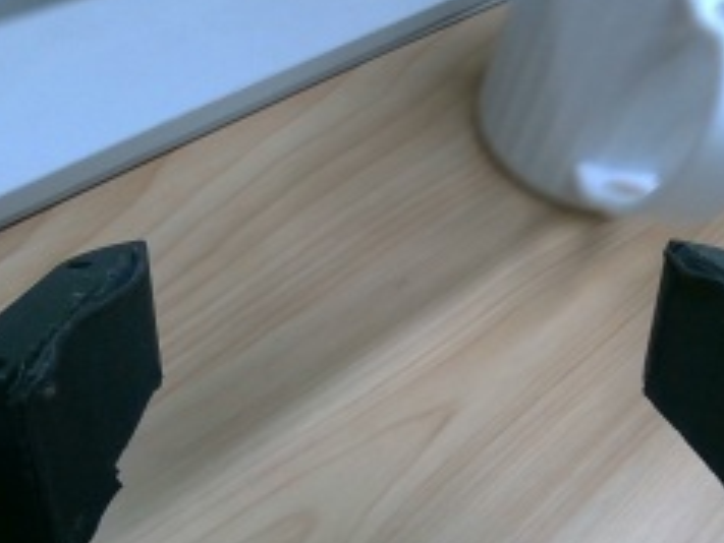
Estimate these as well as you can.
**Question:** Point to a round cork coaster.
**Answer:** Not in frame.

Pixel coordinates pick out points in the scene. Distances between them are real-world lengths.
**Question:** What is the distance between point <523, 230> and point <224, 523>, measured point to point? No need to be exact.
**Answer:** 14cm.

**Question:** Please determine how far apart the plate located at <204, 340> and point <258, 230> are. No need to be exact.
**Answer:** No plate in this image.

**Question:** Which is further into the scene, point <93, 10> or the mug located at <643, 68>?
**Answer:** Point <93, 10>.

